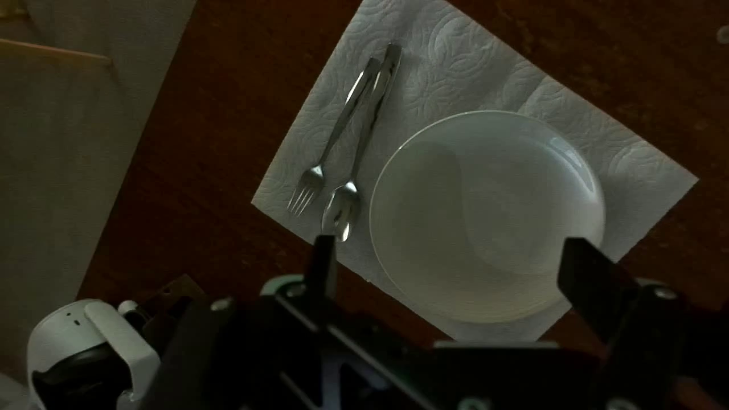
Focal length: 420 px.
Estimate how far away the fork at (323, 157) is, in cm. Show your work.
Actual size ~ 18.5 cm
Edge pixels: (295, 214), (374, 57)
Size in the image = sqrt((374 - 295)**2 + (214 - 57)**2) = 176 px
Distance from the camera = focal length * actual size / size in the image = 420 * 18.5 / 176 = 44.1 cm
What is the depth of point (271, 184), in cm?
45.6
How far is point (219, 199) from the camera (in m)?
0.47
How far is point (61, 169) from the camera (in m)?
1.16
